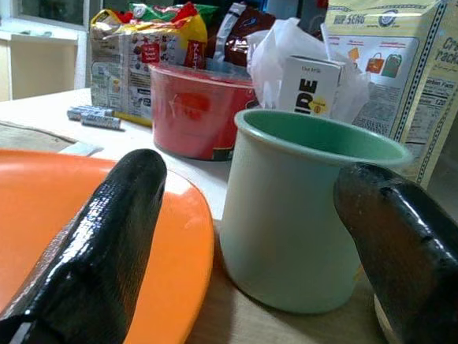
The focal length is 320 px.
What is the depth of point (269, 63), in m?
0.275
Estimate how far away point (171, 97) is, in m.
0.308
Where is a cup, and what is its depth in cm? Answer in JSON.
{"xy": [300, 203], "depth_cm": 12.9}
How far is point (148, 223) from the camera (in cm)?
8.2
